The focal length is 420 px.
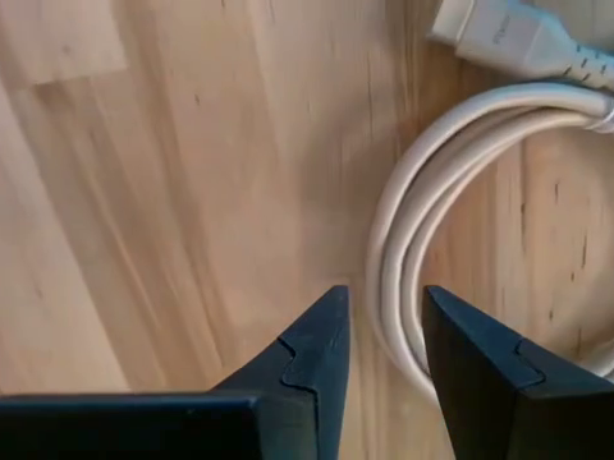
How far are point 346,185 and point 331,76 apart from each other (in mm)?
39

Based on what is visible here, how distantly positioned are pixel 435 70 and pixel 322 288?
0.093m

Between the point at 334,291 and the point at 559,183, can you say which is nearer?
the point at 334,291

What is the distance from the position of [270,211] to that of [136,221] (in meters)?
0.052

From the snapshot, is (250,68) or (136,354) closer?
(250,68)

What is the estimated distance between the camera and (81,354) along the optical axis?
0.620 ft

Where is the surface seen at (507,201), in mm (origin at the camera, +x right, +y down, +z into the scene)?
(77, -11, 152)

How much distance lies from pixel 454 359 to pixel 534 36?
0.328 ft

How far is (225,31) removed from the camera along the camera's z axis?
0.461ft

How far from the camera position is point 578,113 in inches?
4.93

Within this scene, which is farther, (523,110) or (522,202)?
(522,202)

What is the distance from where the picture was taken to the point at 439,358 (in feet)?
0.287

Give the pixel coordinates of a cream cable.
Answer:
[550, 243]

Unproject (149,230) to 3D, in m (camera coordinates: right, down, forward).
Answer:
(-0.060, 0.000, 0.167)

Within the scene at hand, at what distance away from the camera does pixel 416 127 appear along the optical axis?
0.146m

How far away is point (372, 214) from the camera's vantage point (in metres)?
0.158

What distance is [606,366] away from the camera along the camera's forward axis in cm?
16.3

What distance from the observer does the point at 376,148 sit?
5.88 inches
